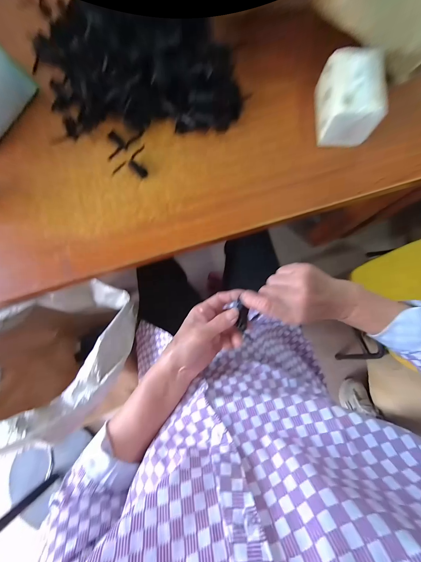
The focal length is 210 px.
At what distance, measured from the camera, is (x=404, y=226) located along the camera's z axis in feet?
3.198

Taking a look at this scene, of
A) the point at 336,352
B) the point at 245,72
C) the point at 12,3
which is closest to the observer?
the point at 245,72

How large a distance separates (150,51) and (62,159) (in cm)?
25.6

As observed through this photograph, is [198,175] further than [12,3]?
No

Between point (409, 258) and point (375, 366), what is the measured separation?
1.326ft

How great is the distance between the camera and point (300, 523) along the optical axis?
0.159 metres

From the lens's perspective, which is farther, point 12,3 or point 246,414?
point 12,3

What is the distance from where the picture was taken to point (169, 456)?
9.19 inches

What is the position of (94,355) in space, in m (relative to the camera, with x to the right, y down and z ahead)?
(-0.223, 0.142, 0.404)

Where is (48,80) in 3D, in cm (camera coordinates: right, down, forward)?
(-33.9, -42.1, 44.3)

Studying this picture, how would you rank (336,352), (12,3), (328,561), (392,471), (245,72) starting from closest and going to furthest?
(328,561) → (392,471) → (245,72) → (12,3) → (336,352)

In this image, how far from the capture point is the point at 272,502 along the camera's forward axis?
0.179 meters

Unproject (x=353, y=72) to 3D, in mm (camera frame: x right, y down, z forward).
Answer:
(242, -353, 358)

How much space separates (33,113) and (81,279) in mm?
360

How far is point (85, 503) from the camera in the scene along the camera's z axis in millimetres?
241

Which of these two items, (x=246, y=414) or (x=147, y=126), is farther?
(x=147, y=126)

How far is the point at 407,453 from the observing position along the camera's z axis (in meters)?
0.201

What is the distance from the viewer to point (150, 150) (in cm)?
42.2

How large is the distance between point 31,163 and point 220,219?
1.288ft

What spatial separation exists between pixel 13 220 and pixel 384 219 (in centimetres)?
115.8

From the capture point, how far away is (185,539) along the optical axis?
167 millimetres

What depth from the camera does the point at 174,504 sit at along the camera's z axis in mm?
181

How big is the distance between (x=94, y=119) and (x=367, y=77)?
19.41 inches
